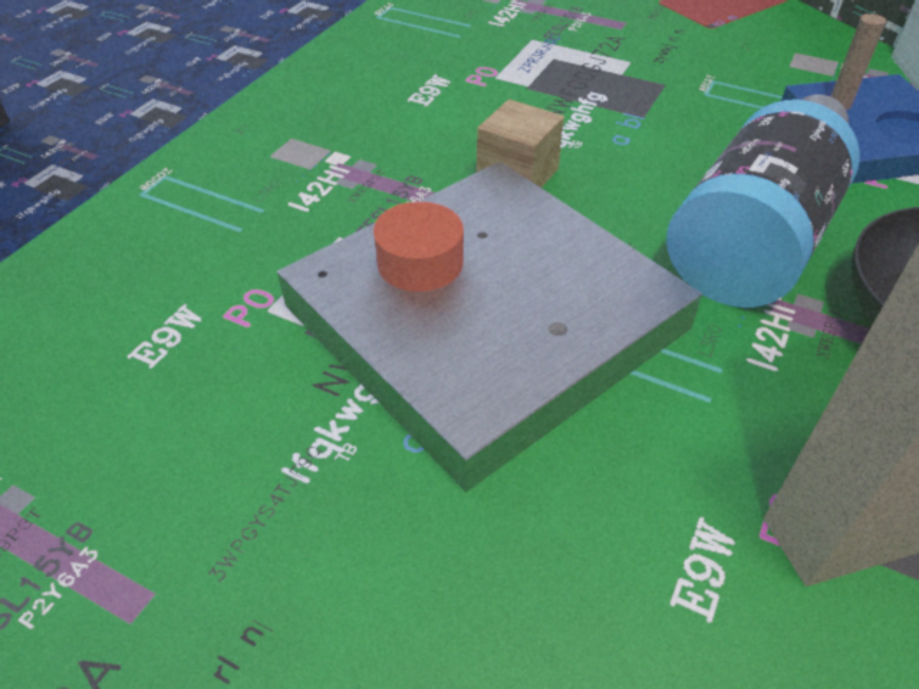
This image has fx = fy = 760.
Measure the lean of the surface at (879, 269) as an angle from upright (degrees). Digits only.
45
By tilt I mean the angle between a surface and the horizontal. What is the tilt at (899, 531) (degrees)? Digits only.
90
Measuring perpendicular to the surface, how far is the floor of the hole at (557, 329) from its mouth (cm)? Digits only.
0.4
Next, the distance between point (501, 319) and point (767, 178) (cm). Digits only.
12.7
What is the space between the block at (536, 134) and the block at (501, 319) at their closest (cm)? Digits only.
0.5
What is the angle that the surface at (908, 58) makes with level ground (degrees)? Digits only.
90
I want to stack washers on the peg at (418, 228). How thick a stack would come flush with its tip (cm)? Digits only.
1.9
